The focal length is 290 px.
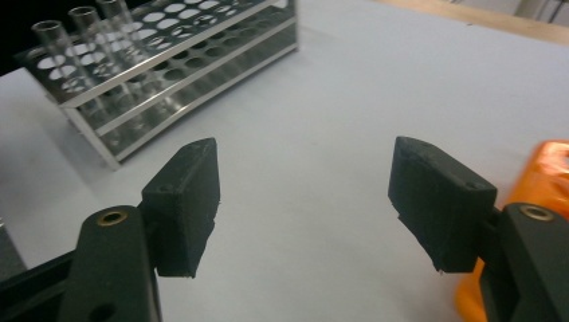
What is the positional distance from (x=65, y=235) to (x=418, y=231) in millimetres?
238

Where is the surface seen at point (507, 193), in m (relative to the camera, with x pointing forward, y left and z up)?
(0.208, -0.161, -0.024)

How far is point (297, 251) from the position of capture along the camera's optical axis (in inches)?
7.56

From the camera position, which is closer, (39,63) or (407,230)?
(407,230)

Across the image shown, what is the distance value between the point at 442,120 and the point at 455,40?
14.7 cm

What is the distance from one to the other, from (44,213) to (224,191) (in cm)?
14.0

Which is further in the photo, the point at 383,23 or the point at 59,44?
the point at 383,23

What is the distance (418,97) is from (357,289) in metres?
0.20

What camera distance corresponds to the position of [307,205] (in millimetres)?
213

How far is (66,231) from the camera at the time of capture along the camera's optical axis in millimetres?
213

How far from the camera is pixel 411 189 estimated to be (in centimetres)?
9.0

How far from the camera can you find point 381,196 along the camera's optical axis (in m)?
0.21

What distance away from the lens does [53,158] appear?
26.2cm

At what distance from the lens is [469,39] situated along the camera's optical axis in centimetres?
34.2

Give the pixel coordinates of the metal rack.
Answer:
(175,40)

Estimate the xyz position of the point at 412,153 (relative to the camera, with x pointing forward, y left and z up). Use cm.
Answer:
(8.9, -3.9, 0.2)

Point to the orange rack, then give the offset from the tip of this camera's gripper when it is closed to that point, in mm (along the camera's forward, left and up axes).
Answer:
(546, 176), offset (47, -136, -2)

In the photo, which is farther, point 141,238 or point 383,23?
point 383,23

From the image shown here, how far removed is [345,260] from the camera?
0.18 m
